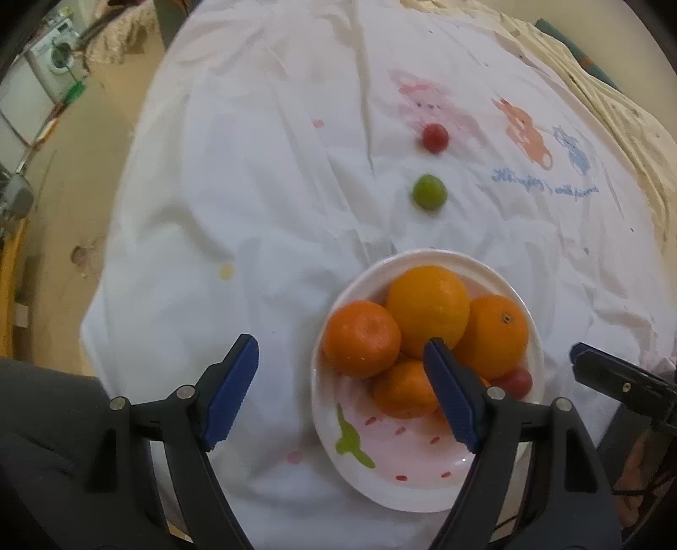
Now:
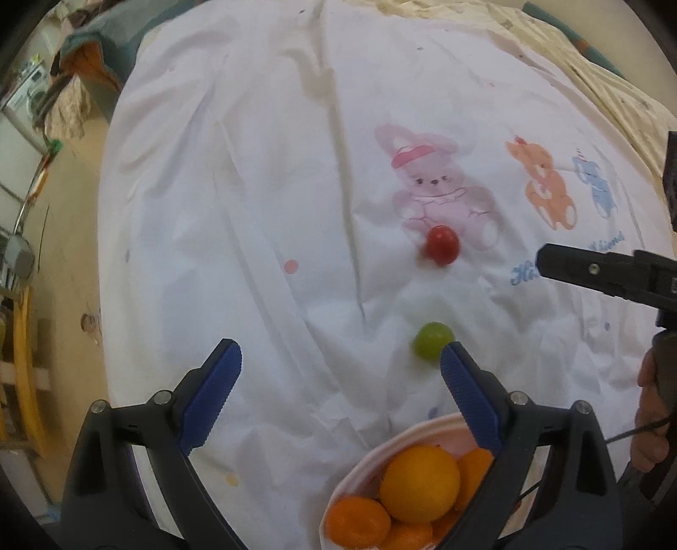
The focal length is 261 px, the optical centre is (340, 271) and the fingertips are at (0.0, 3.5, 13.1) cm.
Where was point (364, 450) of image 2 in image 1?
[367, 267]
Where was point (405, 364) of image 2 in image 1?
[405, 205]
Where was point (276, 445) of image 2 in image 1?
[281, 247]
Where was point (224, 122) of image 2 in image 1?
[272, 48]
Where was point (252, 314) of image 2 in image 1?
[284, 143]
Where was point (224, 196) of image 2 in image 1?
[272, 81]
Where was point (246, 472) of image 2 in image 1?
[245, 268]
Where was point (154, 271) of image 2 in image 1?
[209, 107]
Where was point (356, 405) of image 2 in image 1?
[362, 222]
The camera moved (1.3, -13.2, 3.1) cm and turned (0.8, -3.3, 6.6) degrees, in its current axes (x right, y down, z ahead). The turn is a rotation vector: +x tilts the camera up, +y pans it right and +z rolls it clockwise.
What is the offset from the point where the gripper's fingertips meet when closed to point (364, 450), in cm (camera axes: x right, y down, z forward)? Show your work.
In image 1: (367, 267)
Lens distortion: too large to triangulate
Depth ≈ 15.6 cm
Right of the camera ≈ 1.7 cm
Down from the camera ≈ 12.9 cm
From the fingertips = (right, down, depth) - fingertips = (1.7, 12.9, 15.6) - (0.0, 3.5, 13.1) = (1.7, 9.4, 2.5) cm
Between the fingers? no
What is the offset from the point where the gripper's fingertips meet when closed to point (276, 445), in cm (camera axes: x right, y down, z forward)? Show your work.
In image 1: (281, 247)
Lens distortion: too large to triangulate
Depth ≈ 14.9 cm
Right of the camera ≈ -4.5 cm
Down from the camera ≈ 12.1 cm
From the fingertips = (right, down, depth) - fingertips = (-4.5, 12.1, 14.9) - (0.0, 3.5, 13.1) = (-4.5, 8.6, 1.8) cm
Between the fingers? no
